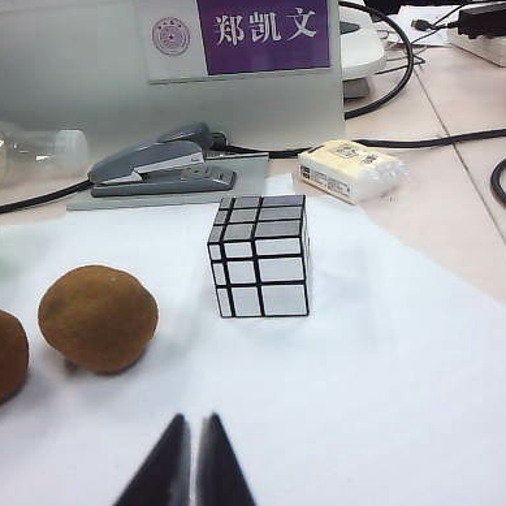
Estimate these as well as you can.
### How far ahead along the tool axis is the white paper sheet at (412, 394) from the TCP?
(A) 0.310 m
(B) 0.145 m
(B) 0.145 m

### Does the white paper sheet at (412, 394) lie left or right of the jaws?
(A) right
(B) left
(A) right

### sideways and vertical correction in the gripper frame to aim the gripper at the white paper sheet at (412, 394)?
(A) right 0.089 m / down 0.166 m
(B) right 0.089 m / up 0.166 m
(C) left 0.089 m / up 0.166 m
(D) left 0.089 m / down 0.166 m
(A) right 0.089 m / down 0.166 m

